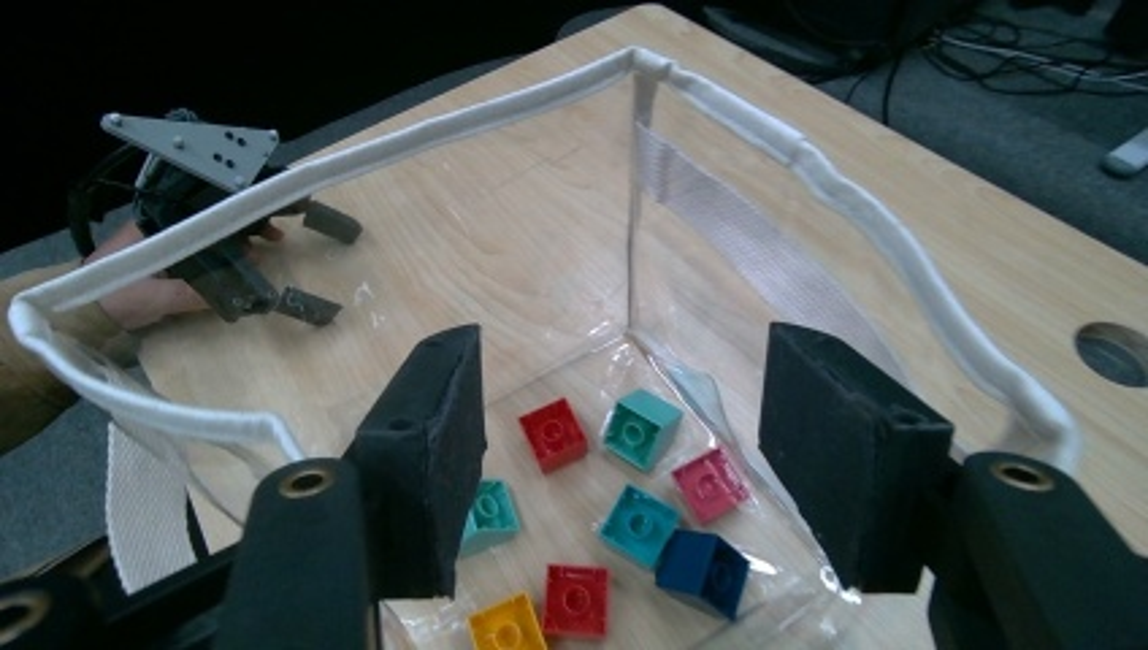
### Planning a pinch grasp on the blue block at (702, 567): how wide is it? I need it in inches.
1.6 inches

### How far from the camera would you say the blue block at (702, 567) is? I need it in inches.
11.1 inches

